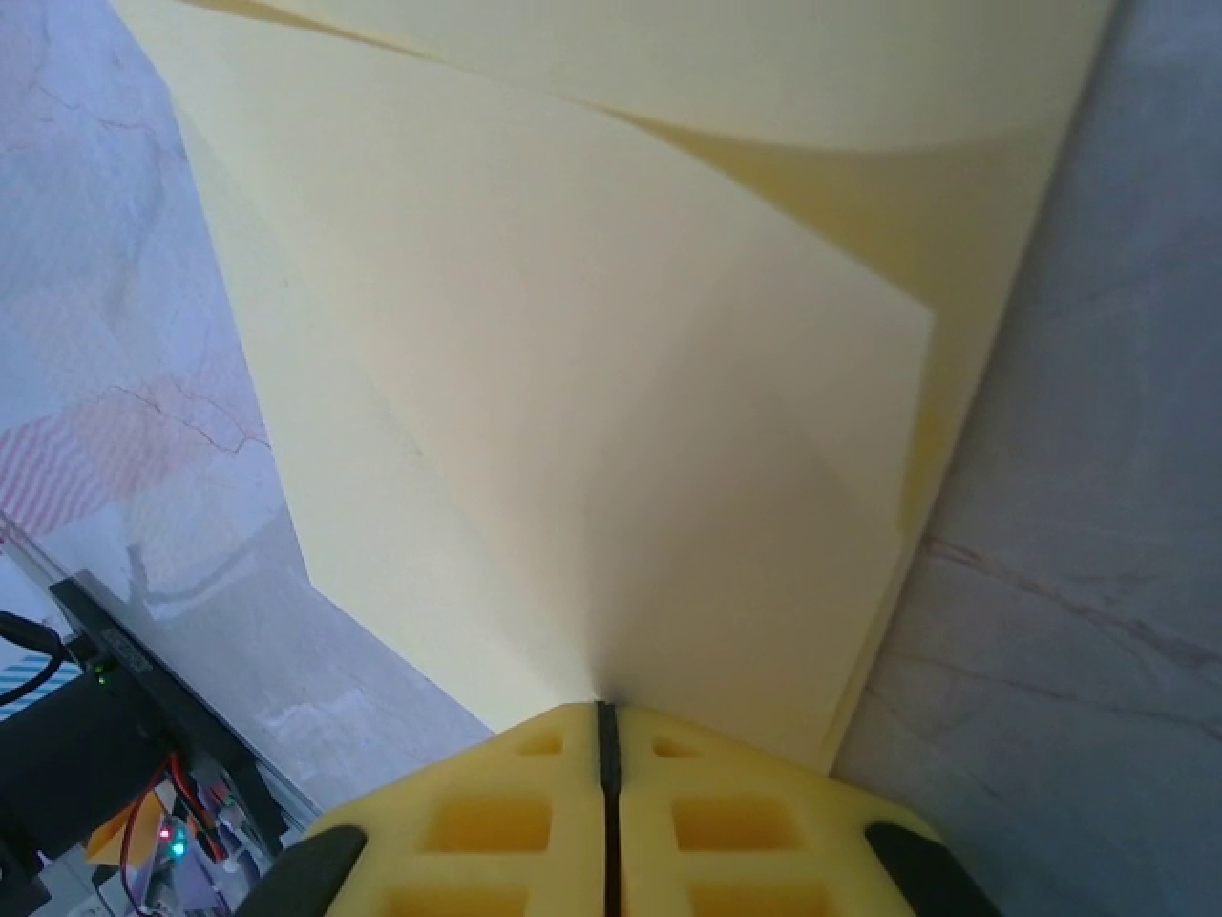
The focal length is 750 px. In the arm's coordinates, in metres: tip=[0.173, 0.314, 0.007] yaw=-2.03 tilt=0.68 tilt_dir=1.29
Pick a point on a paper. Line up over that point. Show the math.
Paper: at (611, 383)
Where the gripper would land: (623, 734)
Error right in the image ≈ 0.000 m
Error up in the image ≈ 0.049 m
Image right, in the arm's axes = (cos(yaw), sin(yaw)) = (cos(-2.03), sin(-2.03)) = (-0.443, -0.896)
Image up, in the arm's axes = (-sin(yaw), cos(yaw)) = (0.896, -0.443)
Move = error right · image right + error up · image up = 0.000 · (-0.443, -0.896) + 0.049 · (0.896, -0.443) = (0.044, -0.022) m
New position = tip + move = (0.173, 0.314) + (0.044, -0.022) = (0.217, 0.292) m
Length of the move = √(0.044² + (-0.022)²) = 0.049 m
Lined up before moving (within 0.02 m)? 0.049 ≥ 0.02, so no
